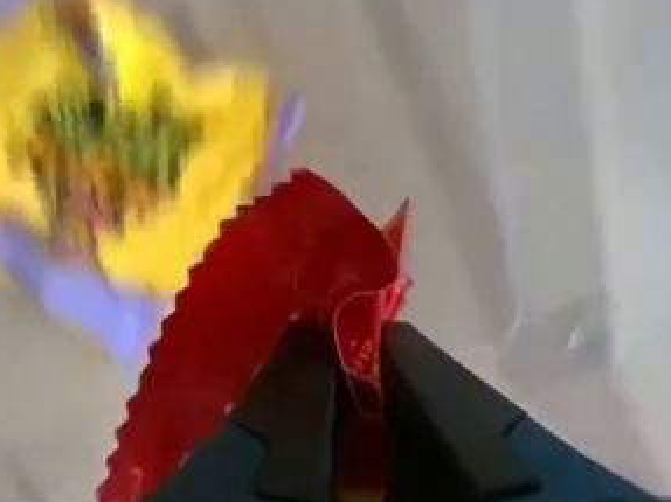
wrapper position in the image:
(x=344, y=323)
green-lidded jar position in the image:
not in this picture
